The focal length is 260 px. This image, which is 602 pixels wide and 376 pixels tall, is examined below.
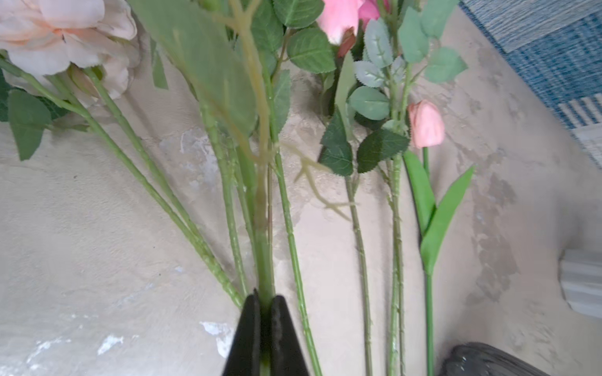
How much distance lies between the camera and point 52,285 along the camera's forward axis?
0.13 metres

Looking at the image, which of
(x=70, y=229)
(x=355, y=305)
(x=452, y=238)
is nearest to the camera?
(x=70, y=229)

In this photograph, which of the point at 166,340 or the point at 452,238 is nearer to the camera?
the point at 166,340

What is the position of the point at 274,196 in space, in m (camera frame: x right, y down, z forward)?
(-0.022, 0.006, 0.206)

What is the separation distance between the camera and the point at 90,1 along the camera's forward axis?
11.2 centimetres

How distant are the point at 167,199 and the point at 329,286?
144 millimetres

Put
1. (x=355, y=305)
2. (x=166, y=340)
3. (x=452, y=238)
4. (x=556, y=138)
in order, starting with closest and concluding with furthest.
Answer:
(x=166, y=340)
(x=355, y=305)
(x=452, y=238)
(x=556, y=138)

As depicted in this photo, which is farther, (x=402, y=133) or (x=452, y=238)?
(x=452, y=238)

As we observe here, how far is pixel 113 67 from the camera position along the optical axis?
0.14m

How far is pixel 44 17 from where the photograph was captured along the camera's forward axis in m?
0.11

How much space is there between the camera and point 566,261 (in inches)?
16.87

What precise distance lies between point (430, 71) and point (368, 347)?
234mm

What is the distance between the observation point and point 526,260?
38.8 cm

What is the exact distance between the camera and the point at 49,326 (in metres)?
0.13

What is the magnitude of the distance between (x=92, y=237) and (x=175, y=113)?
88mm

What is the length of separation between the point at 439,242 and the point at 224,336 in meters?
0.22

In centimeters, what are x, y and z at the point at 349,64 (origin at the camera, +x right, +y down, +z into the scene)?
(3.9, -9.7, 21.7)

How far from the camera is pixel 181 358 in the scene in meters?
0.17

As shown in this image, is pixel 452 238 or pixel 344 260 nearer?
pixel 344 260

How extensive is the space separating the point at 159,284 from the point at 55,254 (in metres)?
0.06

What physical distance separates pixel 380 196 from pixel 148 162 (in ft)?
0.67

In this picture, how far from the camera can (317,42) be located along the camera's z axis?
0.19 meters

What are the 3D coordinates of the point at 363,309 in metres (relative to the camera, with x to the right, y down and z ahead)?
(0.051, 0.097, 0.244)
